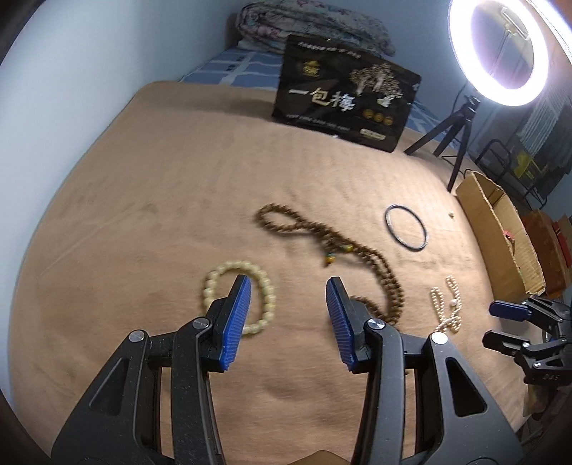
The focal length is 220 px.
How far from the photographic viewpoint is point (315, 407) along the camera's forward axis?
0.424ft

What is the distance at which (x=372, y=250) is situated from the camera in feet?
0.69

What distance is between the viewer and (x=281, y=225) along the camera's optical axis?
216 mm

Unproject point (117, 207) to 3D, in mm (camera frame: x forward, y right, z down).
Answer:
(189, -186, -21)

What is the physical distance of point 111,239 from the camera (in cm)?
16.9

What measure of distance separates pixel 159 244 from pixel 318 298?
15.3cm

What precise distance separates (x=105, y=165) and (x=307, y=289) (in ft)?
0.99

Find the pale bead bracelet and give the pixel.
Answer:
(215, 283)

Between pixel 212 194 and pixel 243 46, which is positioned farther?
pixel 243 46

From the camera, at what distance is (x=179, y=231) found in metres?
0.19

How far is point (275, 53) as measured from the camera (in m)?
0.77

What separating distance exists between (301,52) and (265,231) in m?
0.28

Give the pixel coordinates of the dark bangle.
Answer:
(407, 227)

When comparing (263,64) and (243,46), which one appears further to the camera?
(243,46)

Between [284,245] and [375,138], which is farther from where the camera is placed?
[375,138]

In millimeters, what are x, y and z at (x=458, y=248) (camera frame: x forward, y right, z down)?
(261, 264, 35)

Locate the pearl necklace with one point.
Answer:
[453, 302]

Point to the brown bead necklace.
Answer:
[375, 261]

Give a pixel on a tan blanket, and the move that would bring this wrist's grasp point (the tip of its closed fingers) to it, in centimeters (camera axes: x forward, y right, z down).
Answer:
[150, 200], offset (7.4, -14.6, -6.2)

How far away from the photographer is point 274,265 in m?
0.20

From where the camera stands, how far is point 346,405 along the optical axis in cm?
13.2

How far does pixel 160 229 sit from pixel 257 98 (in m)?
0.33
